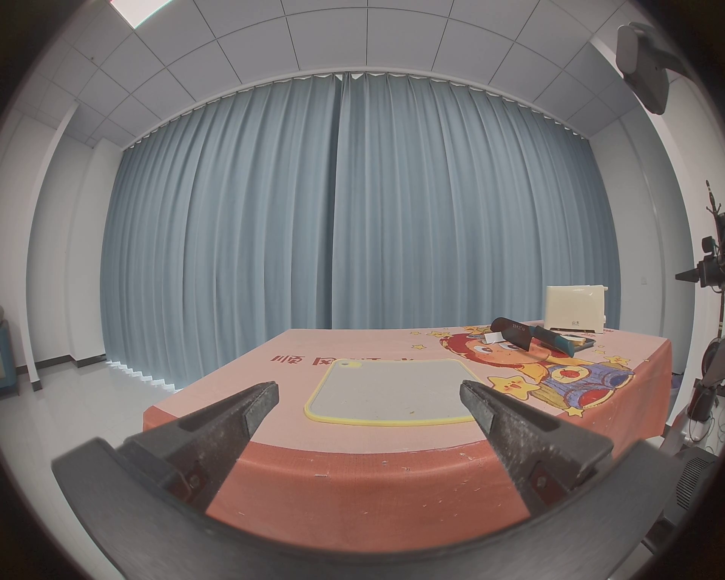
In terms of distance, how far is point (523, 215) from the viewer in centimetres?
119.5

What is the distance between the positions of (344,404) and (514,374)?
0.963ft

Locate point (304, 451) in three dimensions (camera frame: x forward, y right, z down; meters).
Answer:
(0.149, -0.054, 0.153)

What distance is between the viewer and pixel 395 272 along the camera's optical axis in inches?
47.78

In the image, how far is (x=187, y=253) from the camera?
122.4 centimetres

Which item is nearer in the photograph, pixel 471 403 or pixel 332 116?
pixel 471 403

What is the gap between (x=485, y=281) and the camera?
1185 mm

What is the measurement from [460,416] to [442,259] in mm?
1145

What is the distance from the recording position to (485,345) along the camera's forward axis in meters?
0.453

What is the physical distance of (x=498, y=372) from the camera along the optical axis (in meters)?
0.294

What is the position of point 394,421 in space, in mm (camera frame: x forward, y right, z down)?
(195, 37, 150)

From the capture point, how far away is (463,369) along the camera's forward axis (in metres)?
0.319

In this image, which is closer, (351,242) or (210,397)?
(210,397)

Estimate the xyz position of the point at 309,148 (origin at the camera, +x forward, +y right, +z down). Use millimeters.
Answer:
(1213, -373, -1016)

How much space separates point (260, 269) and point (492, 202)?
170.5cm

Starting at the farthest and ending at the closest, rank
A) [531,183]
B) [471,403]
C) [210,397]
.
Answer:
[531,183]
[210,397]
[471,403]

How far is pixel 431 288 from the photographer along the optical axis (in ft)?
3.911

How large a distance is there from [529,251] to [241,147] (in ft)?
7.949

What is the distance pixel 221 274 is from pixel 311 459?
1481 millimetres

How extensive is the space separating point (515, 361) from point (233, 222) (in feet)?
5.495

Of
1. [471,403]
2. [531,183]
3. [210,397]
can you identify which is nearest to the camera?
[471,403]

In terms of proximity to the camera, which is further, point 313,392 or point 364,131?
point 364,131

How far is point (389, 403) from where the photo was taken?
233 mm
